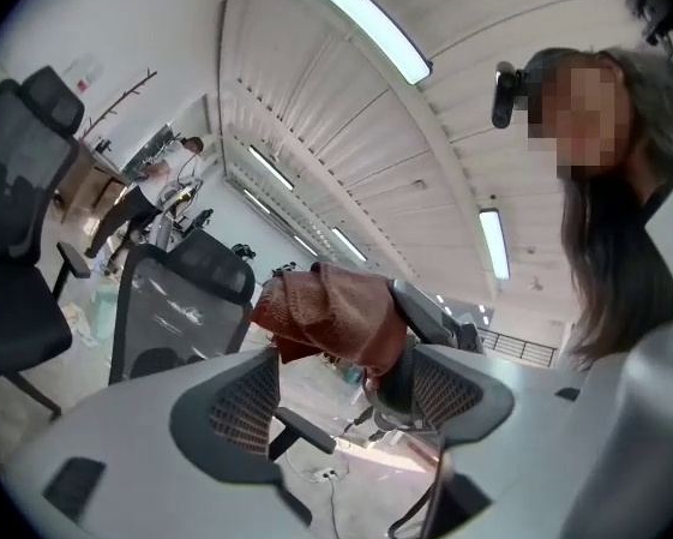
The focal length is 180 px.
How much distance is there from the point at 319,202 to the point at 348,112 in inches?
95.39

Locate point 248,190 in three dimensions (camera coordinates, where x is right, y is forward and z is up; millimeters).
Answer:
(-2515, 4658, 2226)

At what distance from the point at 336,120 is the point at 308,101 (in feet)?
1.516

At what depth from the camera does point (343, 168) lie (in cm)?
263.4

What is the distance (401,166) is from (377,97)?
0.857 metres

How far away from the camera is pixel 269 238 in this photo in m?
5.088

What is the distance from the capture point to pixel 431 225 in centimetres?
253.8

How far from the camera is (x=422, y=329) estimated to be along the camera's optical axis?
0.160 metres

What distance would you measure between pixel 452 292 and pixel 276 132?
15.398 ft

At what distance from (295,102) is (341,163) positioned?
43.98 inches

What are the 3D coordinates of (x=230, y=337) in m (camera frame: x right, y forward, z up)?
(-0.434, 0.674, -0.283)

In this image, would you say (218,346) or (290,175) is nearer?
(218,346)

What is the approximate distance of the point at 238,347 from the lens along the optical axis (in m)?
0.703

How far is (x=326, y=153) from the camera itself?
2.518 m

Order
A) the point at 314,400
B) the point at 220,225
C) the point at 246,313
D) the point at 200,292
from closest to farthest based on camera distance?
the point at 200,292 → the point at 246,313 → the point at 314,400 → the point at 220,225

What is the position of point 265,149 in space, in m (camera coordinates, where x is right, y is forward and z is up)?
(-1.539, 3.301, 2.531)

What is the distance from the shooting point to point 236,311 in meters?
0.711

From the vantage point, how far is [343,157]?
2.425m

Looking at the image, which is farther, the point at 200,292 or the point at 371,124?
the point at 371,124

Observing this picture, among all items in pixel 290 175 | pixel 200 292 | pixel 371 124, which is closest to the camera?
pixel 200 292

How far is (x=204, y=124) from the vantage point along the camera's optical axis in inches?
104.72

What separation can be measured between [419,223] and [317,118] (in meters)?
2.185

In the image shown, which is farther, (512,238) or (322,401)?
(322,401)
